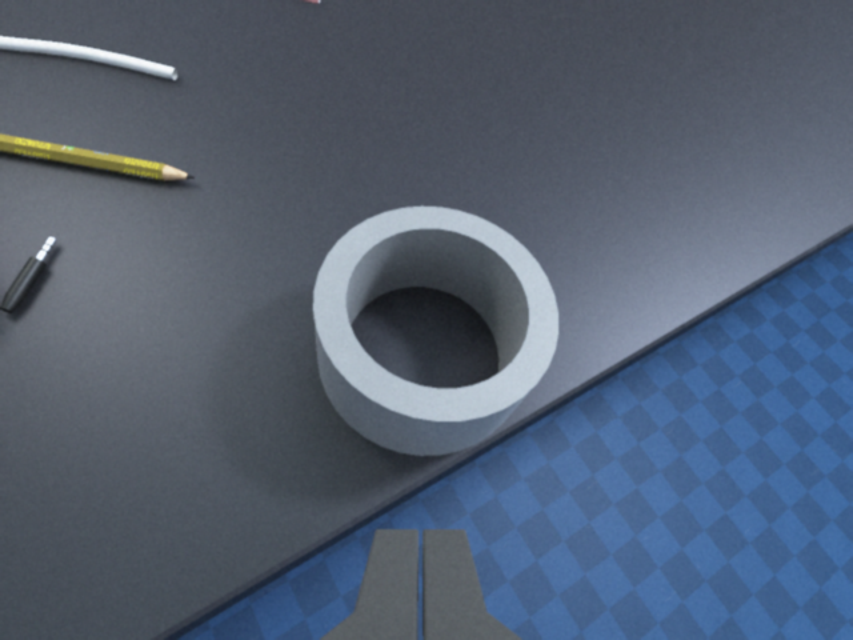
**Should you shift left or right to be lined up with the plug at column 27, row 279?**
left

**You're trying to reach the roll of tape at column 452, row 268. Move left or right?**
right

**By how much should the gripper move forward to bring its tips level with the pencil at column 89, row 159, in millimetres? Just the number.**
214

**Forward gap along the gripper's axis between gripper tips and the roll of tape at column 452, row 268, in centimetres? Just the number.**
17.5

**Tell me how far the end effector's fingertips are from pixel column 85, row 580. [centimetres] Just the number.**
16.5

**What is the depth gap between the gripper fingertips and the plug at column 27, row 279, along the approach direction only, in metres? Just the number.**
0.156

